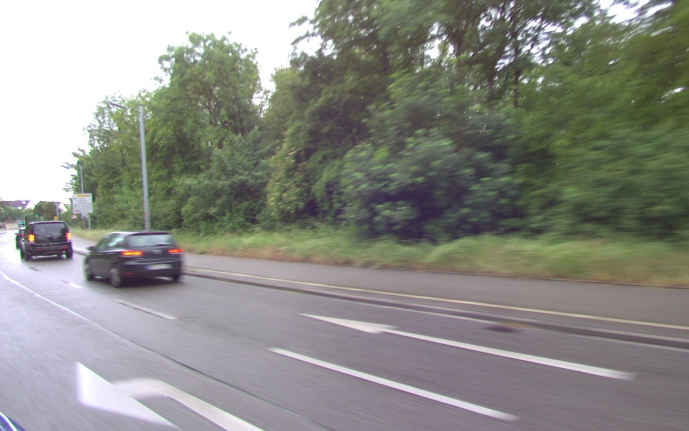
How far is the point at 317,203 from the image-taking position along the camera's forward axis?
21.4 metres

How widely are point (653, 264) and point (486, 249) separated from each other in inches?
137

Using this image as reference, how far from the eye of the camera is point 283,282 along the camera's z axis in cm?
1130

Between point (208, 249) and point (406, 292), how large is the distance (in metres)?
13.7

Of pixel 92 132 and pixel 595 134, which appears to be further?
pixel 92 132

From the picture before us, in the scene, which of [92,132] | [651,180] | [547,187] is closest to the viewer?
[651,180]

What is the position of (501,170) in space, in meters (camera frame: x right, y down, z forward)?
(4.68, -1.30, 12.63)

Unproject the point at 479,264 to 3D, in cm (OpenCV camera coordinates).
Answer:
(329, 117, 1027)

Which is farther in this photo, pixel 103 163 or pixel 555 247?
pixel 103 163

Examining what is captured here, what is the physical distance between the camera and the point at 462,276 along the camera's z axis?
1021 cm

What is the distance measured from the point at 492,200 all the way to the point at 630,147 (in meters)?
3.57

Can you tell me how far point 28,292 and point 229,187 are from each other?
12.8m

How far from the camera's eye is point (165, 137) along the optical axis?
32.4m

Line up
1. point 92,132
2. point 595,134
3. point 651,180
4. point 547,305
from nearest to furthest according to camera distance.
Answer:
point 547,305, point 651,180, point 595,134, point 92,132

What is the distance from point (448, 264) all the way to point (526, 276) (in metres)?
2.05

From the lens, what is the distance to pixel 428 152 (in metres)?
11.7

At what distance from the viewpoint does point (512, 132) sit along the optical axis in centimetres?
1334

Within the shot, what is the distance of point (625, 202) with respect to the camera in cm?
924

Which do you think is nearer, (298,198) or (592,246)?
(592,246)

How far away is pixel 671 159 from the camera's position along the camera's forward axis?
8299 mm

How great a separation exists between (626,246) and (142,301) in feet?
34.8

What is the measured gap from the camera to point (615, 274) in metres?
8.28

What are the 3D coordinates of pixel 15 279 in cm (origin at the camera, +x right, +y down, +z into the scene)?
(-1120, 211, 1502)
